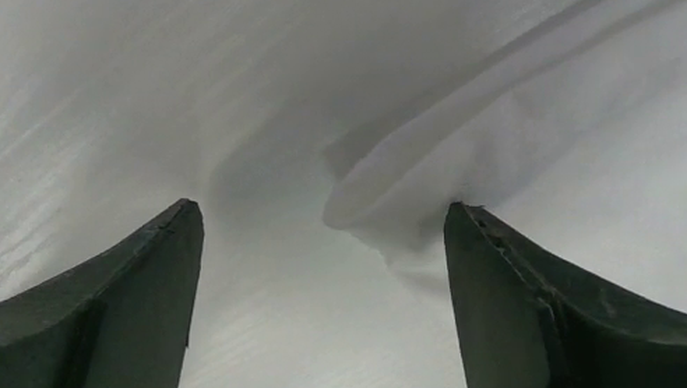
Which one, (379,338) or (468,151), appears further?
(379,338)

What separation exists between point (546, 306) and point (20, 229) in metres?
0.14

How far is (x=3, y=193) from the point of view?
160mm

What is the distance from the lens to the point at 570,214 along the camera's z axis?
15.5 cm

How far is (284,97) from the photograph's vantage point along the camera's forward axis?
5.52 inches

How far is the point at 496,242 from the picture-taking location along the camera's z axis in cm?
11.2

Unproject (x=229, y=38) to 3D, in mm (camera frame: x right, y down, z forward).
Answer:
(-26, -35, 133)

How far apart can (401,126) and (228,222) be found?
54mm

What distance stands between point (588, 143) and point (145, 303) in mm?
105

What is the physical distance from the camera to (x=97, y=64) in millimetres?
138

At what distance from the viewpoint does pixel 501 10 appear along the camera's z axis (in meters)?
0.13

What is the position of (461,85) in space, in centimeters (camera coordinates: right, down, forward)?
(2.7, -2.5, 13.7)

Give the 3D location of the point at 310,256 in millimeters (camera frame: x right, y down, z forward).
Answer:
(-9, 17, 167)

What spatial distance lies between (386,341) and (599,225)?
0.230ft

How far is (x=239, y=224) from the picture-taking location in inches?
6.38

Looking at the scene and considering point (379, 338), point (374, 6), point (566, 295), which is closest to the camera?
point (566, 295)

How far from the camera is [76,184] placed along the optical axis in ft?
0.52

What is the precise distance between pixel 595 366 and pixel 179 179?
113 mm

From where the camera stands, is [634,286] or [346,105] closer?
[346,105]

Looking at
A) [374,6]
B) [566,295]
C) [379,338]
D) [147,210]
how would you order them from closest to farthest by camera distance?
[566,295]
[374,6]
[147,210]
[379,338]

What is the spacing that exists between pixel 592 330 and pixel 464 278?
6.1cm

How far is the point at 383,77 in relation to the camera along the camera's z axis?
0.14 metres
